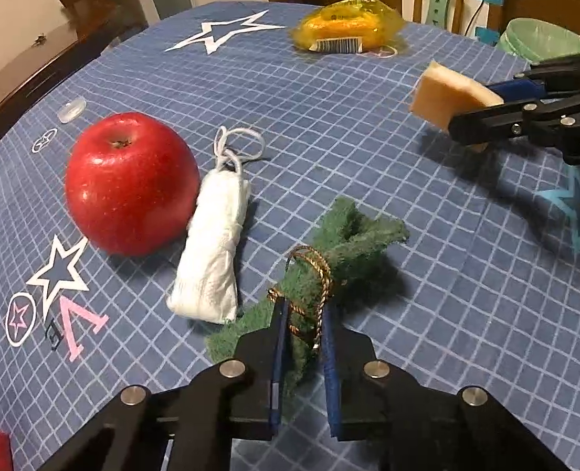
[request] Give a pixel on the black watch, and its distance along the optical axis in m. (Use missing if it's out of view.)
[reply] missing
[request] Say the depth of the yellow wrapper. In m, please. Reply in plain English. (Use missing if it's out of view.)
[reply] I'd estimate 0.250m.
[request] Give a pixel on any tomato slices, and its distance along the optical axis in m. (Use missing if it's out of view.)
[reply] missing
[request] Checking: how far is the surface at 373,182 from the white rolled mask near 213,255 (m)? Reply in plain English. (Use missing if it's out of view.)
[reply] Estimated: 0.091m.
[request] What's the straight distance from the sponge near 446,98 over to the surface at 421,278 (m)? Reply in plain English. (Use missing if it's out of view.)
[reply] 0.099m or so.
